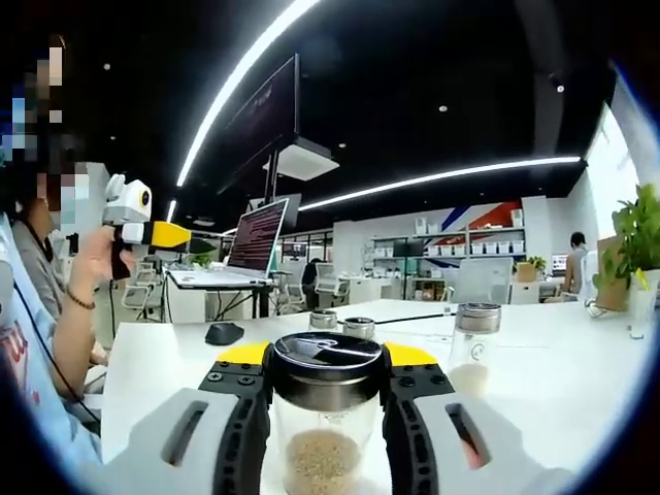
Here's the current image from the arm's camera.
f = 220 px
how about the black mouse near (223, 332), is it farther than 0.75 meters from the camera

No.

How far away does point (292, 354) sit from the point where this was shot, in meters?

Approx. 0.09 meters.

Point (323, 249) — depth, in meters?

Approx. 5.86 meters.

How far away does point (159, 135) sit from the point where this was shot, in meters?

Approx. 2.36 meters.

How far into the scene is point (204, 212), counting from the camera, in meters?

Approx. 5.18 meters.

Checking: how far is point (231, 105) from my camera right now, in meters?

Approx. 2.13 meters.

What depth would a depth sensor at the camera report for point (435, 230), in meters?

Approx. 4.82 meters.

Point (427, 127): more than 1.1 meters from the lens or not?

Yes.

